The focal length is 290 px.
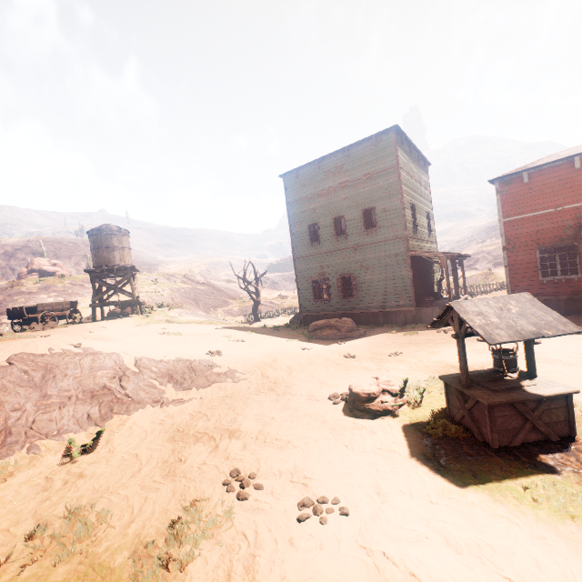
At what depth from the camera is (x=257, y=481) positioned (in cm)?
464

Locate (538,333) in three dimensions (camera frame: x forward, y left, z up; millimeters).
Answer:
(4438, -3779, -645)

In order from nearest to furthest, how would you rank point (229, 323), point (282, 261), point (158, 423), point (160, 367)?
1. point (158, 423)
2. point (160, 367)
3. point (229, 323)
4. point (282, 261)

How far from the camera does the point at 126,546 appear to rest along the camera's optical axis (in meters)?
3.71

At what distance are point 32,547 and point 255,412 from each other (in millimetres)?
4341

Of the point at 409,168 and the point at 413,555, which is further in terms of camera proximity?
the point at 409,168

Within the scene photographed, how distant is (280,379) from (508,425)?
19.7ft

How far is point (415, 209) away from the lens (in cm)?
1822

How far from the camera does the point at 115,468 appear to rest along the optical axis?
557 cm

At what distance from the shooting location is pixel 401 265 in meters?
16.7

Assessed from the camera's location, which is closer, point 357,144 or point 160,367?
point 160,367

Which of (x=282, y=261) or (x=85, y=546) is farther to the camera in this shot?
(x=282, y=261)

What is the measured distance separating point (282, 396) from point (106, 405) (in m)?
4.68

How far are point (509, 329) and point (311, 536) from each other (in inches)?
161

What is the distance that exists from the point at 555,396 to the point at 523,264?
496 inches

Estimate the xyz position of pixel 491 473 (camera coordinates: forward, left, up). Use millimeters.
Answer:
(4188, -2885, -2624)

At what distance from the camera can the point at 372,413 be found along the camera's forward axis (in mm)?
6246

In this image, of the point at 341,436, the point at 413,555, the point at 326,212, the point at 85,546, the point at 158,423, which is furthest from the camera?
the point at 326,212

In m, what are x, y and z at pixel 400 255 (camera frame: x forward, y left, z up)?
(16.67, -6.28, 2.06)

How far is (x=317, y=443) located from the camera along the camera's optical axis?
18.2ft

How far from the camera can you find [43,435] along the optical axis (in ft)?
22.1

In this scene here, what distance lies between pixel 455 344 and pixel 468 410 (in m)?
6.85

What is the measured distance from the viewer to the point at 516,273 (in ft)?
48.0
